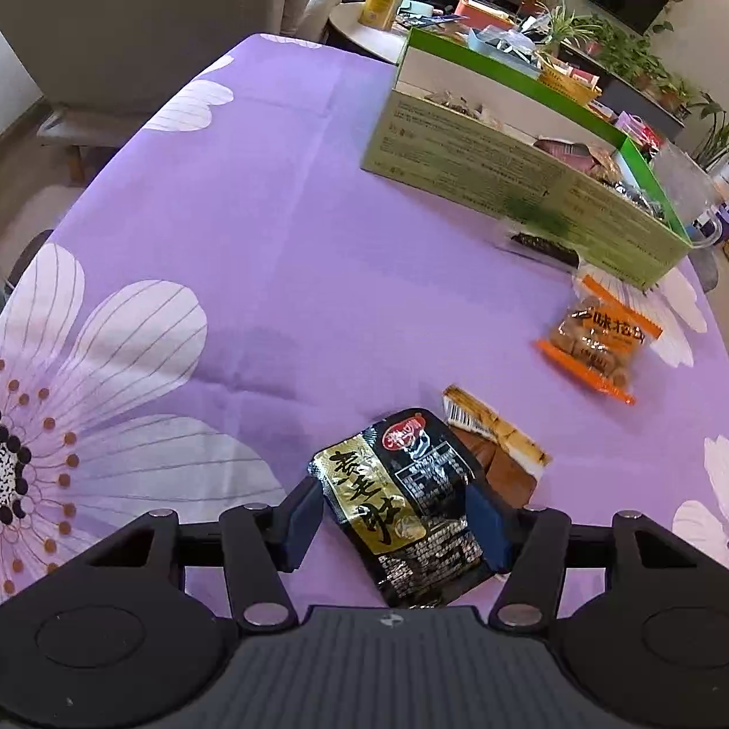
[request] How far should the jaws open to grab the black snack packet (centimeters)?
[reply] 4.9 cm
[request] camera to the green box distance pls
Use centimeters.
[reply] 25.6 cm
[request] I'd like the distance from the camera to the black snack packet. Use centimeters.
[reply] 15.3 cm
